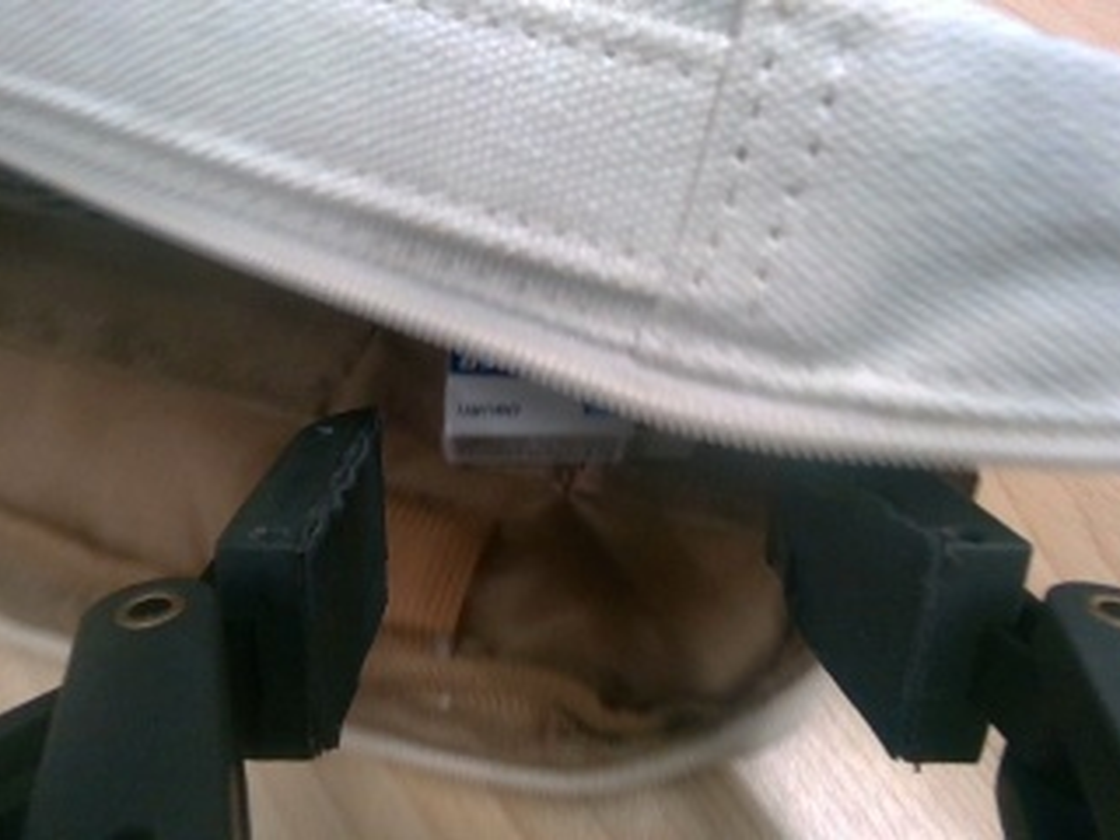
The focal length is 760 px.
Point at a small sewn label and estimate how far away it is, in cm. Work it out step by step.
Location: (526, 411)
Edges: (445, 404), (615, 460)
Size in the image = √((615 - 445)² + (460 - 404)²) = 179 px
True size ≈ 3.1 cm
Distance = focal length × true size / size in the image = 760 × 3.1 / 179 = 13.2 cm
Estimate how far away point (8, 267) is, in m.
0.156
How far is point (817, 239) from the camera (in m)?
0.065
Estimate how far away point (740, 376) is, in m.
0.069
